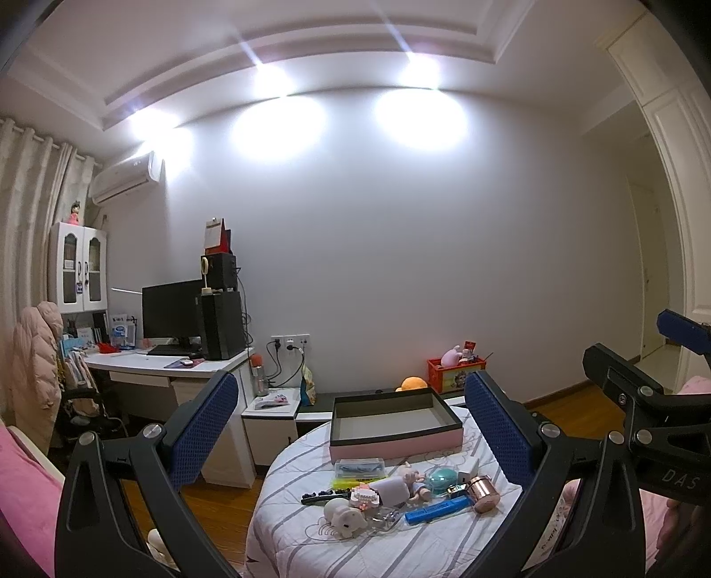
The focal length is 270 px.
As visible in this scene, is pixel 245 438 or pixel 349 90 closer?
pixel 245 438

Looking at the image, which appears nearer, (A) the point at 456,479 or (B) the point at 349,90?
(A) the point at 456,479

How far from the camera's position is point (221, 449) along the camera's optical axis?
1.152 m

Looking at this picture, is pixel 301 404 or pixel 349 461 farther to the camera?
pixel 301 404

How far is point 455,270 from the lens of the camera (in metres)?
1.683

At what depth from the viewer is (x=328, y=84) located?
5.302 feet

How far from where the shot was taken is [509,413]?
7.4 centimetres

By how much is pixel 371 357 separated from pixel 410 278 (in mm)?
548

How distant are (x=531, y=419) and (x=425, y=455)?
51.3 cm

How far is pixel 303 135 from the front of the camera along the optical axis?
1.677 meters

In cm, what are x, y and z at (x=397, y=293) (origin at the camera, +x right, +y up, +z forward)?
(29.8, -0.5, 168.2)

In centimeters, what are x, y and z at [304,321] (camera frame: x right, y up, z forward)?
(-27.8, -17.9, 168.4)

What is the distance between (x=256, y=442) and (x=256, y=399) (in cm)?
27.1

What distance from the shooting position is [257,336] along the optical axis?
5.538 ft

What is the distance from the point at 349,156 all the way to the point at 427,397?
156.0cm

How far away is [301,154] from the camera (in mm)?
1677

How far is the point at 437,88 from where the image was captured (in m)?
1.668

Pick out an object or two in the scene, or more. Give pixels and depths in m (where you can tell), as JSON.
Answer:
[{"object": "pink box", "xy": [396, 438], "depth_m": 0.488}, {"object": "round table", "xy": [311, 534]}]
